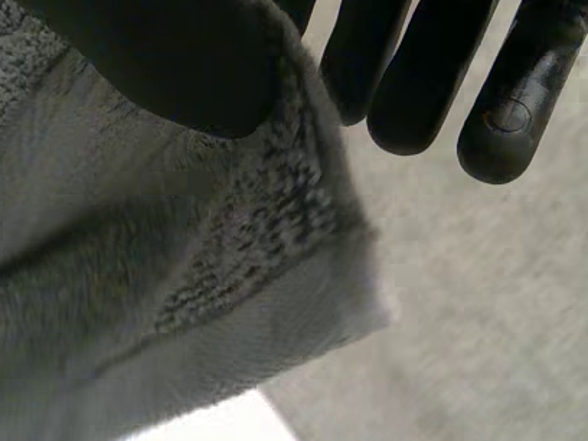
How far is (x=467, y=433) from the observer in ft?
2.27

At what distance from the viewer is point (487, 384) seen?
682 mm

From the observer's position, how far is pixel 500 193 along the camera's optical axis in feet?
2.20

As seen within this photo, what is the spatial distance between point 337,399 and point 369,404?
0.04 metres

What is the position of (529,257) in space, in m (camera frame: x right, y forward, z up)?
(0.277, 0.662, -0.043)

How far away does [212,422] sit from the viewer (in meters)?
0.65

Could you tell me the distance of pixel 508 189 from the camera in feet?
2.18

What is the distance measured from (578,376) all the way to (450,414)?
0.507 ft

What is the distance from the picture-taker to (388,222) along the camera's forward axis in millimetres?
718

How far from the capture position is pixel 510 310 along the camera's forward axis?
2.201ft

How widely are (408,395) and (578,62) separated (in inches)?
17.72

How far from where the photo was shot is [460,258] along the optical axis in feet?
2.26

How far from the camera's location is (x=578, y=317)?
0.65 metres

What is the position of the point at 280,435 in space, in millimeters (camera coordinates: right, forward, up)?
(-16, 736, -267)

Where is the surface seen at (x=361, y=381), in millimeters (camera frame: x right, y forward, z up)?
(85, 734, -201)

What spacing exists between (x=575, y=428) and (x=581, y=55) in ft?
1.41
